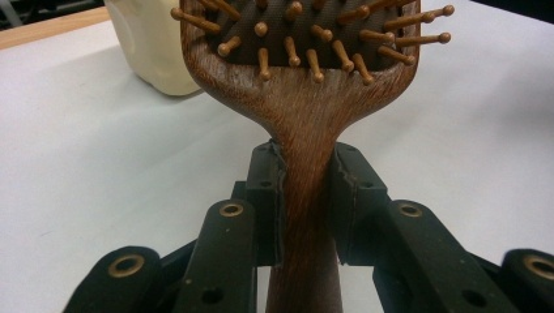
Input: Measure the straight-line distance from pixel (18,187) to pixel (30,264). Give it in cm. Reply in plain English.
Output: Looks like 5.9 cm.
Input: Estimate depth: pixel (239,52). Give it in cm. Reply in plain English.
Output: That's 8.3 cm.
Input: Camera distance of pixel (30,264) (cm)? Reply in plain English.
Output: It's roughly 15.0 cm from the lens.
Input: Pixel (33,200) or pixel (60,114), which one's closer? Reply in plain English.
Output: Looks like pixel (33,200).
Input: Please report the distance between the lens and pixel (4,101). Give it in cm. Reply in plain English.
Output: It's 23.3 cm away.
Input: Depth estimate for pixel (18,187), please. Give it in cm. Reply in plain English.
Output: Its depth is about 18.0 cm.
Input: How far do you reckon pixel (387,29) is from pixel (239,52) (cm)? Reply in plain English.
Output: My estimate is 4.4 cm.
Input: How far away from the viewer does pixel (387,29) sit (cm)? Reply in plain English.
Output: 8.3 cm from the camera.
